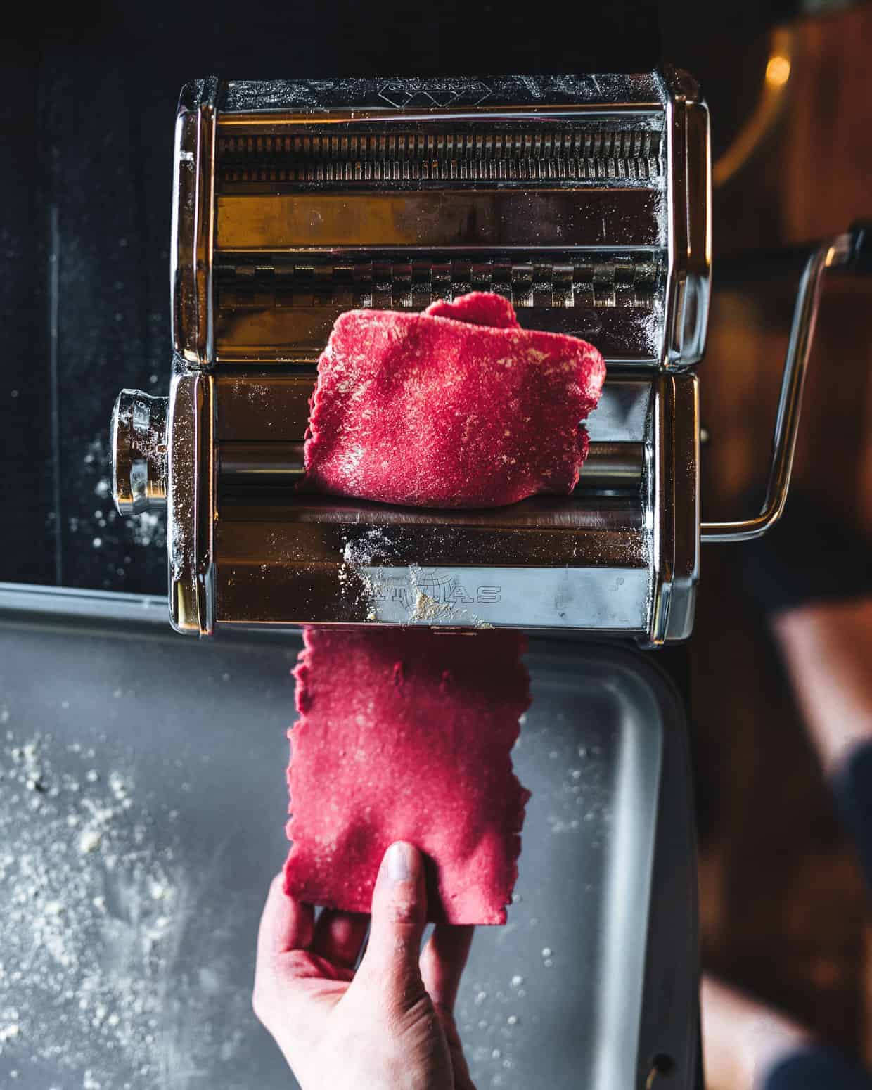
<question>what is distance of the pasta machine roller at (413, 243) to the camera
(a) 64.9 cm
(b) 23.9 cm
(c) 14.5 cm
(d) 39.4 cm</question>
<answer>(d) 39.4 cm</answer>
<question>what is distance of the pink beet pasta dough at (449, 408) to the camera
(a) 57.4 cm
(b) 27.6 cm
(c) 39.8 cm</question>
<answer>(c) 39.8 cm</answer>
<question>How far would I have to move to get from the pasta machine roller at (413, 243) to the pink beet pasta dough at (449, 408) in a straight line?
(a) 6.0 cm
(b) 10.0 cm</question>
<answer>(a) 6.0 cm</answer>
